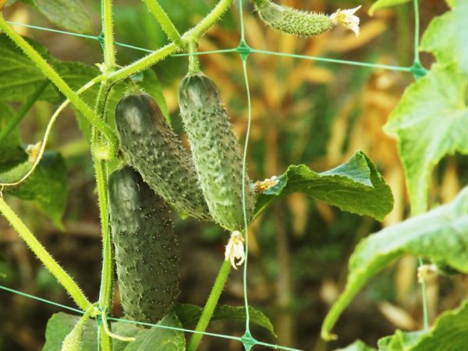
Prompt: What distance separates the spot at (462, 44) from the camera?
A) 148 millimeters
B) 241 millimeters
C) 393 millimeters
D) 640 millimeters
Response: D

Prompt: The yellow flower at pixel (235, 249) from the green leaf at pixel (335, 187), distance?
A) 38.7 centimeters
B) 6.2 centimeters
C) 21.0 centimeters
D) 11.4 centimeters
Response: D

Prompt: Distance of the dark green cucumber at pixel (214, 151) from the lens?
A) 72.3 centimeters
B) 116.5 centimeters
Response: A

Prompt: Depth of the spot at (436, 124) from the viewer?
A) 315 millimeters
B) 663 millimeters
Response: B

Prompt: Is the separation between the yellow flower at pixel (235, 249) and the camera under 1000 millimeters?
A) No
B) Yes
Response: B

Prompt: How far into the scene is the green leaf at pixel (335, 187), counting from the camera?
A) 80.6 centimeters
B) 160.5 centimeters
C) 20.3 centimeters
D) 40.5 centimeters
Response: A

